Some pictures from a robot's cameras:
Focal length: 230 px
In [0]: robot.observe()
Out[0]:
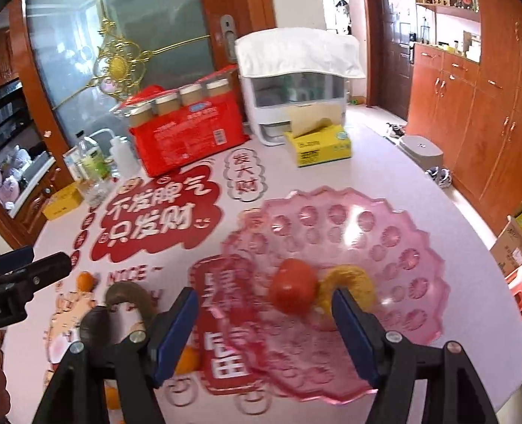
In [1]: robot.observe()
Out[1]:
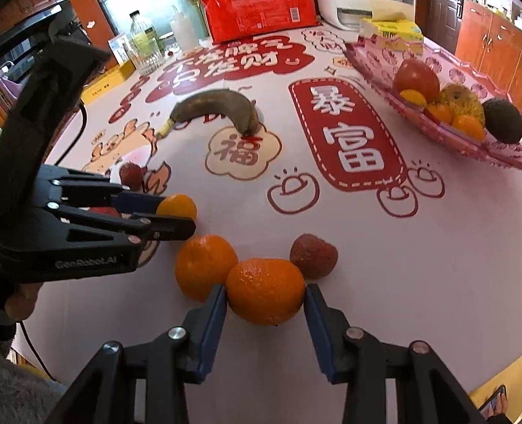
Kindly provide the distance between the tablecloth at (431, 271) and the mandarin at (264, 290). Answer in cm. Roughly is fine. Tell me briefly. 13 cm
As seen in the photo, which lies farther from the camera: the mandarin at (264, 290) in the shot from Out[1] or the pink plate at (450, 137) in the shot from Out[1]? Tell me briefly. The pink plate is farther.
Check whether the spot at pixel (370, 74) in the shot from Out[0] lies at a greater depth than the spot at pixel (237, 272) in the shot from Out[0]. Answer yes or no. Yes
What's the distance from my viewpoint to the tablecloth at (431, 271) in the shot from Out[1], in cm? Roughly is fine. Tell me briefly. 13 cm from the camera.
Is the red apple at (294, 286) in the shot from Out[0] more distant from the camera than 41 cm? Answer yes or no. No
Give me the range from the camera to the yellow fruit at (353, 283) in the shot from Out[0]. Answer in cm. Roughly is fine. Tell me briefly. Roughly 22 cm from the viewpoint.
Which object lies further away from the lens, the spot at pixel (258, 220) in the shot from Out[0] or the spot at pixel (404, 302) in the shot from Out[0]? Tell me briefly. The spot at pixel (258, 220) in the shot from Out[0] is further away.
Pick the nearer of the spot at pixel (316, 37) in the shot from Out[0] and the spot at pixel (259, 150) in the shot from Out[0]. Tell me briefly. Going with the spot at pixel (316, 37) in the shot from Out[0].
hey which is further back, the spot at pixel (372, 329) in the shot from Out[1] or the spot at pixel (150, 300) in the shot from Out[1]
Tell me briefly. The spot at pixel (150, 300) in the shot from Out[1] is the more distant one.
